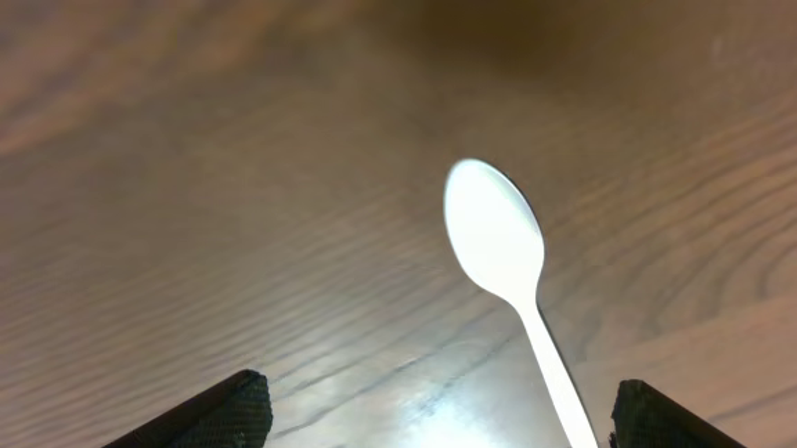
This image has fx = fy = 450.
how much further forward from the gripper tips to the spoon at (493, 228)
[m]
0.109 m

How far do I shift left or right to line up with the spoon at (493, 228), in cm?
Right 2.3 cm

